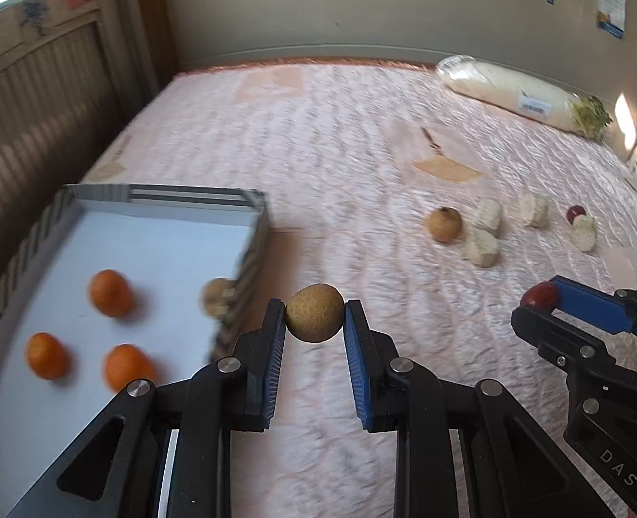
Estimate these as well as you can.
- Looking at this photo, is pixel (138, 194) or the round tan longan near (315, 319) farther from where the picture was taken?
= pixel (138, 194)
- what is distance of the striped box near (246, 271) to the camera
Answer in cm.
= 17.2
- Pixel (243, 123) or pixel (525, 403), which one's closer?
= pixel (525, 403)
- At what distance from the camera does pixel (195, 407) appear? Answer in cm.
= 6.3
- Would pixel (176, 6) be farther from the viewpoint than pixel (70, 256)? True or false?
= True
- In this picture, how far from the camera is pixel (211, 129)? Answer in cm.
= 32.6
